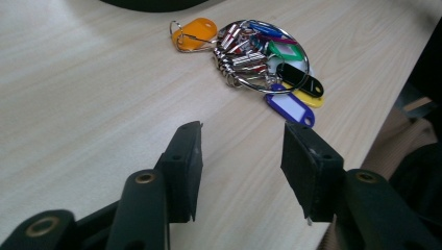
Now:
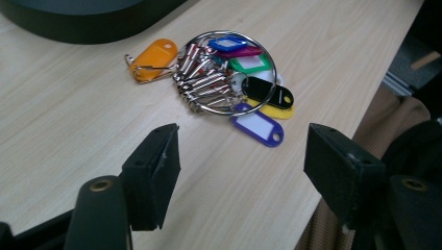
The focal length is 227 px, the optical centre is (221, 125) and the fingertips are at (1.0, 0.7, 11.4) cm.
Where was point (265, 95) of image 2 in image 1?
[299, 81]
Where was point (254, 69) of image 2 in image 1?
[289, 56]
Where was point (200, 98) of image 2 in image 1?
[238, 72]
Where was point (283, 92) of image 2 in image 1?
[314, 82]
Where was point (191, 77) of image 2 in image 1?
[231, 53]
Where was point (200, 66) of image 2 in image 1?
[239, 45]
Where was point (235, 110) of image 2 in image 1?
[271, 89]
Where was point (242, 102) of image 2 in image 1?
[277, 83]
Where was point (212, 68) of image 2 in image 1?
[249, 49]
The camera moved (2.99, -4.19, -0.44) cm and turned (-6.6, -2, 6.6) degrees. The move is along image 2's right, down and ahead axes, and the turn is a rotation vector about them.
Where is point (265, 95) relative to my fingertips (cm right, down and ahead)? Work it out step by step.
In image 1: (299, 81)
Lens distortion: small
With the camera's turn undone = (299, 81) rotated by (6.6, 2, -6.6) degrees = (303, 43)
Parallax in y = 43 - 95 = -52 px
Pixels from centre = 43 - 125 = -82 px
Depth = (focal length × move down - pixels from centre × move ahead) / parallax = (227 × (-4.19) - (-82) × (-0.44)) / (-52) = (-951.13 - 36.08) / (-52) = -987.21 / (-52) = 19.0 cm
Right of the camera = (x - centre x) × depth / focal length = (265 - 221) × 19.0 / 227 = 3.7 cm
Down from the camera = (y - centre y) × depth / focal length = (95 - 125) × 19.0 / 227 = -2.5 cm
Offset = (right, down, depth) - fingertips = (3.7, -2.5, 19.0) - (1.0, 0.7, 11.4) = (2.7, -3.2, 7.6) cm
Would closing now pinch that exact spot? no
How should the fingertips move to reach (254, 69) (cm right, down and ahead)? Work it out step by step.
In image 1: (289, 56)
Lens distortion: small
With the camera's turn undone = (289, 56) rotated by (6.6, 2, -6.6) degrees = (291, 17)
Parallax in y = 17 - 69 = -52 px
Pixels from centre = 17 - 125 = -108 px
Depth = (focal length × move down - pixels from centre × move ahead) / parallax = (227 × (-4.19) - (-108) × (-0.44)) / (-52) = (-951.13 - 47.52) / (-52) = -998.65 / (-52) = 19.2 cm
Right of the camera = (x - centre x) × depth / focal length = (254 - 221) × 19.2 / 227 = 2.8 cm
Down from the camera = (y - centre y) × depth / focal length = (69 - 125) × 19.2 / 227 = -4.7 cm
Offset = (right, down, depth) - fingertips = (2.8, -4.7, 19.2) - (1.0, 0.7, 11.4) = (1.8, -5.4, 7.8) cm
Would closing now pinch that exact spot? no
